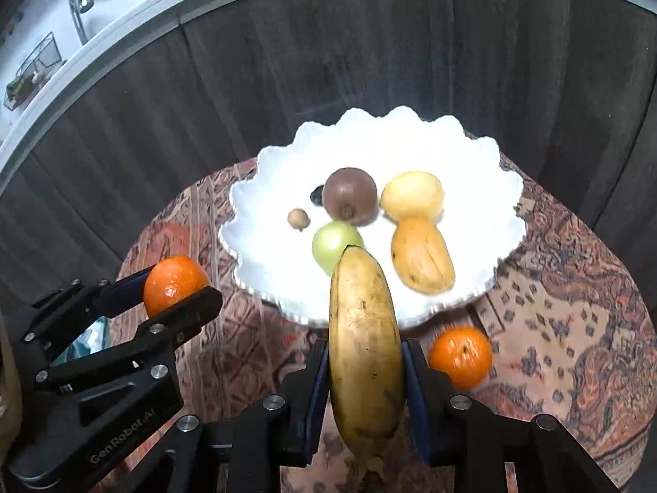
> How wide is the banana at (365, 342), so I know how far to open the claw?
about 28mm
